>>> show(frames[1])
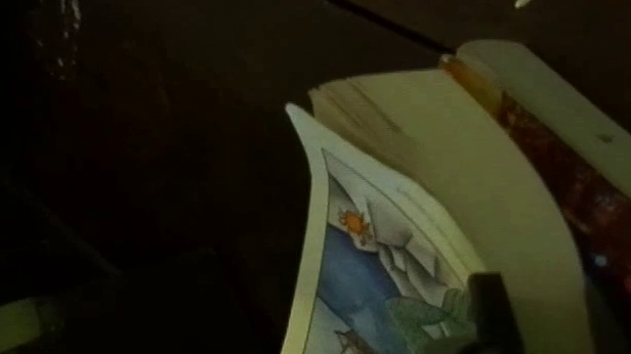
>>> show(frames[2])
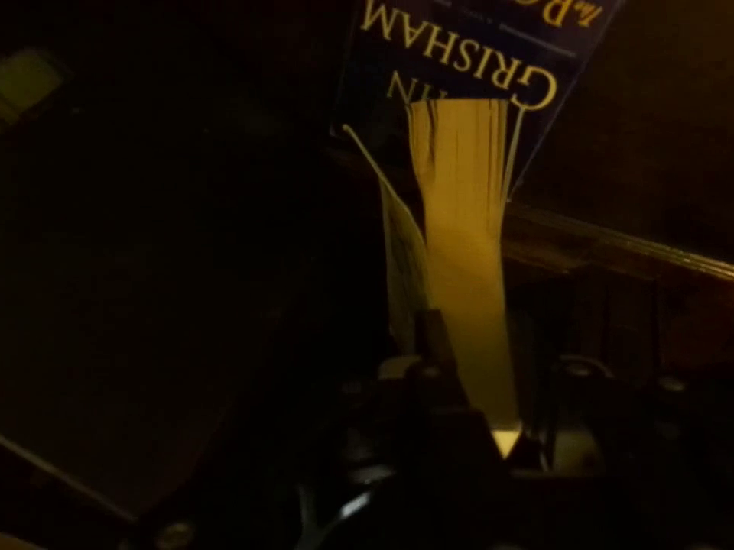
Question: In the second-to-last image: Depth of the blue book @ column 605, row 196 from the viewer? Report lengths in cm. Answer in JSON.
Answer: {"answer_cm": 21.0}

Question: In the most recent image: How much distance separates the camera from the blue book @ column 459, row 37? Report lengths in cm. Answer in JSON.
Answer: {"answer_cm": 24.9}

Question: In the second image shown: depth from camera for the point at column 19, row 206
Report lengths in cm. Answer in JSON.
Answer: {"answer_cm": 21.3}

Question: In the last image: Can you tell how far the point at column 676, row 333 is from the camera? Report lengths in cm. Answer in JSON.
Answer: {"answer_cm": 35.9}

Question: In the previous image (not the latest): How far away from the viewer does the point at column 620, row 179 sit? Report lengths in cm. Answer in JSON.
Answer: {"answer_cm": 21.0}

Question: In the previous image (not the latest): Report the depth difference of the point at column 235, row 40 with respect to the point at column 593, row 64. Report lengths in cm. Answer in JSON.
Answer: {"answer_cm": 13.7}

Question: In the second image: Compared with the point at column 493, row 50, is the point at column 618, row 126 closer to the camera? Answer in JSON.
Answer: {"answer": false}

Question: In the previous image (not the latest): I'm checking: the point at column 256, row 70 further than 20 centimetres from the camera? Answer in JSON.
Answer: {"answer": true}

